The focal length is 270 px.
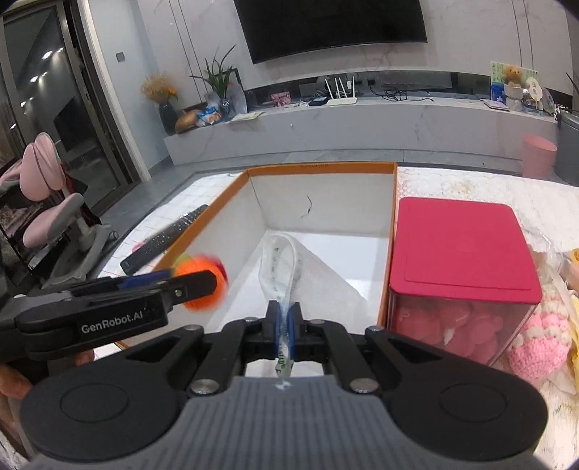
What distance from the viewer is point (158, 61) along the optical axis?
1.87 meters

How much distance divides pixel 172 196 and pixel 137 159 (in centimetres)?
76.7

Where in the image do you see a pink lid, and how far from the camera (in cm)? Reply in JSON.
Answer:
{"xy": [460, 250], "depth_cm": 17.1}

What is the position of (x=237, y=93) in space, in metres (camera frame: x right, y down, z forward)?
(-0.372, -1.169, 1.845)

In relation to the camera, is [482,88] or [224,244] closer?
[224,244]

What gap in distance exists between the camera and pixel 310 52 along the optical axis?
1.49 meters

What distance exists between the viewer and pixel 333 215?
375mm

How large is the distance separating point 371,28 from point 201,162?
5.479 ft

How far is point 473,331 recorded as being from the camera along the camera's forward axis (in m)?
0.17

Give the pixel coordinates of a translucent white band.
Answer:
(279, 253)

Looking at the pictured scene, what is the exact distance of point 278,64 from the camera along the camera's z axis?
5.338 feet

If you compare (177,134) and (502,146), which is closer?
(502,146)

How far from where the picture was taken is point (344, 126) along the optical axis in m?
1.56

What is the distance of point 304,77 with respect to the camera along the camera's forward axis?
163.7 centimetres

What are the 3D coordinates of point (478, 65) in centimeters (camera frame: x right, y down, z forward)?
(121.4, -112.9, 110.3)

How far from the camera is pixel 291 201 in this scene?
387 millimetres

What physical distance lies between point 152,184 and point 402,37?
7.226ft

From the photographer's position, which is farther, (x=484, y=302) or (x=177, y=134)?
(x=177, y=134)

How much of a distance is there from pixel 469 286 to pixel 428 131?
5.194 ft
